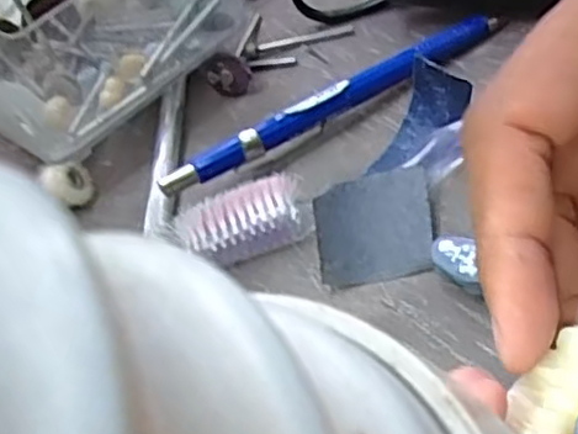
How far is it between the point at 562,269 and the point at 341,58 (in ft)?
0.51

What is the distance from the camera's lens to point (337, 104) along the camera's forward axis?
256 mm

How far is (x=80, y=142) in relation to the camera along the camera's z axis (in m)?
0.26

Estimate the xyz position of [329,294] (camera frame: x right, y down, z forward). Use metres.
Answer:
(0.011, 0.021, 0.219)

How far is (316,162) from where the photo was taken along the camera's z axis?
0.26 meters

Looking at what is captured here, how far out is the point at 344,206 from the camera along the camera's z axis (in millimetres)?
226

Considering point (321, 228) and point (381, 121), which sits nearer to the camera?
point (321, 228)

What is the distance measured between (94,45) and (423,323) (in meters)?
0.17

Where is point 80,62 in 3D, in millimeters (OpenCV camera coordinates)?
(-72, -54, 295)

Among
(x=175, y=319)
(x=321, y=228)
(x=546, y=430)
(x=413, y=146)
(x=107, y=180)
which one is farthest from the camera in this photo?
(x=107, y=180)

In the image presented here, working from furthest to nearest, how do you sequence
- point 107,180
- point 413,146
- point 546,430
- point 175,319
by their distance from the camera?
point 107,180 > point 413,146 > point 546,430 > point 175,319

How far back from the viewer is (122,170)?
278mm

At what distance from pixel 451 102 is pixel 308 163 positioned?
0.05 meters

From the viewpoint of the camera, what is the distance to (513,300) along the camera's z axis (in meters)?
0.14

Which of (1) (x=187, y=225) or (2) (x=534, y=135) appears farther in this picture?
(1) (x=187, y=225)

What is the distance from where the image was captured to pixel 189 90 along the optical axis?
0.944ft

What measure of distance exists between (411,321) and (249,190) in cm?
6.4

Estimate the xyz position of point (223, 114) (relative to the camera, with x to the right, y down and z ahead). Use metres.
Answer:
(-0.022, -0.035, 0.282)

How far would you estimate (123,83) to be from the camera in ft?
0.89

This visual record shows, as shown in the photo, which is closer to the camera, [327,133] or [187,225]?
[187,225]

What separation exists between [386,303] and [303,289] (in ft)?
0.08

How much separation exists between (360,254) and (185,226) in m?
0.05

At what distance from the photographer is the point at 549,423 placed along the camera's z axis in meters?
0.13
